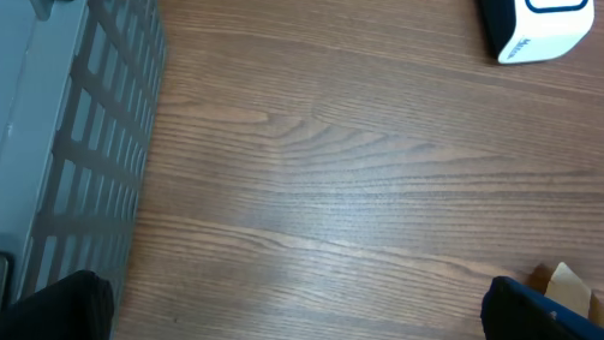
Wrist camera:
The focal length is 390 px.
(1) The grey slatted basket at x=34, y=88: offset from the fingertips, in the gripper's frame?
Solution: left 103 mm / up 28 mm / forward 79 mm
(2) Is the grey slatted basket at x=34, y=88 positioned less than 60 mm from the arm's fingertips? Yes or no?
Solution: no
